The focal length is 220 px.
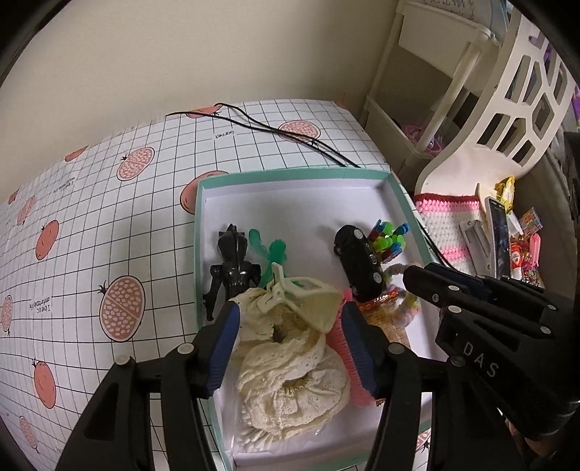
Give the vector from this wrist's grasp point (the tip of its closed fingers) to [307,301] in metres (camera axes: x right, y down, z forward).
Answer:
(0.012, 0.000, 0.015)

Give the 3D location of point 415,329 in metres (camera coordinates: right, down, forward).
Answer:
(0.135, 0.085, 0.199)

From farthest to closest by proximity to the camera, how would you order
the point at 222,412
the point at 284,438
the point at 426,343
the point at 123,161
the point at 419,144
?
the point at 419,144
the point at 123,161
the point at 426,343
the point at 222,412
the point at 284,438

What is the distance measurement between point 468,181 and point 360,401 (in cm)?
38.3

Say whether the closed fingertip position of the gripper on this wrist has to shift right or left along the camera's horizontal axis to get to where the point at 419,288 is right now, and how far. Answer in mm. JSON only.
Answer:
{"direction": "right", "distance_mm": 87}

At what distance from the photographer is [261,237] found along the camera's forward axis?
8.77 inches

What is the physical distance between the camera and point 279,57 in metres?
0.303

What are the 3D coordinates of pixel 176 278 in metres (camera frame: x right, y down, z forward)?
(-0.110, 0.029, 0.197)

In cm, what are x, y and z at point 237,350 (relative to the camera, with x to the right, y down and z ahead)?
(-3.5, 6.9, 13.8)

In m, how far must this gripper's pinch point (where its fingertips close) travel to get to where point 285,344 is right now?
0.025

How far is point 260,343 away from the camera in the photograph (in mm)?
135

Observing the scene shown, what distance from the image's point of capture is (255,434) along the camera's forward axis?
0.398 feet

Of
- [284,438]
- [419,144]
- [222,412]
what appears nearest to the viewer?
[284,438]

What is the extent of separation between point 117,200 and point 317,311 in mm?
282

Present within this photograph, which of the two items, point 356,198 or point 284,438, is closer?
point 284,438

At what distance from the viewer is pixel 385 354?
0.237ft

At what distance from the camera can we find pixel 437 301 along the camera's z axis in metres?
0.111

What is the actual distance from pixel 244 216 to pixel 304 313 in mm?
130

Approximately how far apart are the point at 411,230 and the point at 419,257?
0.032 metres

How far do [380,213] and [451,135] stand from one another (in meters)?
0.513

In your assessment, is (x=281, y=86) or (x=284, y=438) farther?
(x=281, y=86)

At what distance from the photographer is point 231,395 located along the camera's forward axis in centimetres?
15.6

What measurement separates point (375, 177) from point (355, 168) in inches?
1.32

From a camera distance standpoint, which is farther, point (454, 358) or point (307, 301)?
point (307, 301)

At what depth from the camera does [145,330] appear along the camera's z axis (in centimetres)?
17.1

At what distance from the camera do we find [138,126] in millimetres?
294

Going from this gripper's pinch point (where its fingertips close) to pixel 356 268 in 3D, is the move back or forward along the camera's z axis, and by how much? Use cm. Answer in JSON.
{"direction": "forward", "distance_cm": 6.7}
